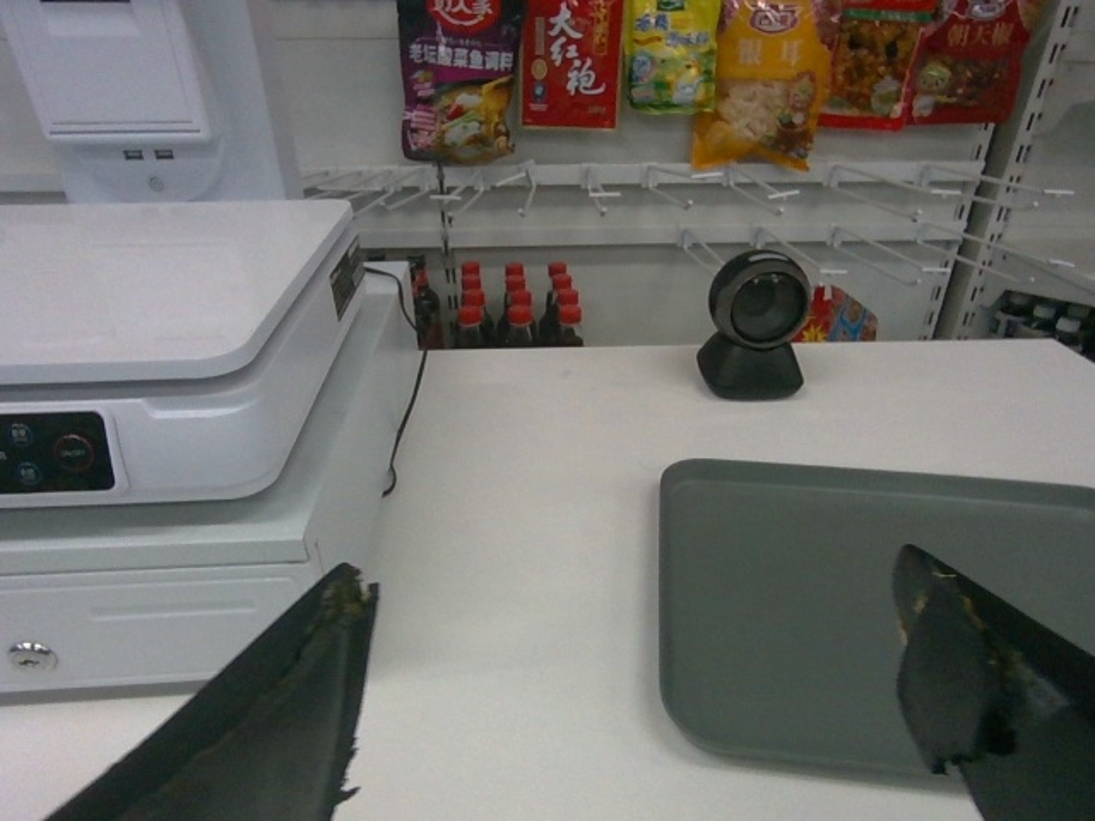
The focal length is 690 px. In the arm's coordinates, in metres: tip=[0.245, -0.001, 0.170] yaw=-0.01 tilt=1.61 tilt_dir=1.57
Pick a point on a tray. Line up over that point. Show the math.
Tray: at (777, 623)
Going straight down, the gripper lands: below the image
Gap right in the image ≈ 0.118 m
Gap up in the image ≈ 0.222 m
Image right, in the arm's axes = (cos(yaw), sin(yaw)) = (cos(-0.01), sin(-0.01)) = (1.000, -0.010)
Image up, in the arm's axes = (-sin(yaw), cos(yaw)) = (0.010, 1.000)
Move = gap right × image right + gap up × image up = 0.118 × (1.000, -0.010) + 0.222 × (0.010, 1.000) = (0.120, 0.221) m
Goal = tip + move = (0.245, -0.001) + (0.120, 0.221) = (0.365, 0.220) m
Length of the move = √(0.120² + 0.221²) = 0.251 m
Lined up before the move (within 0.02 m)? 0.251 ≥ 0.02, so no
